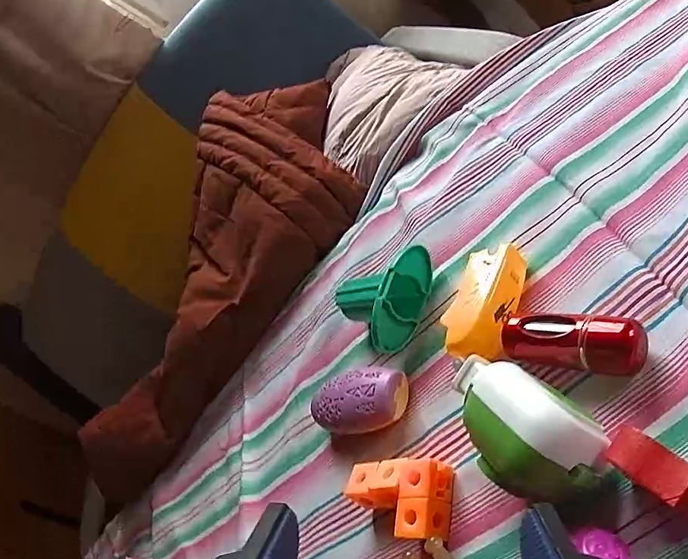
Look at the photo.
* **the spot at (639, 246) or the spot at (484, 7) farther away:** The spot at (484, 7)
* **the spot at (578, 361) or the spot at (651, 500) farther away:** The spot at (578, 361)
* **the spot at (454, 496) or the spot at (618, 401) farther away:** The spot at (454, 496)
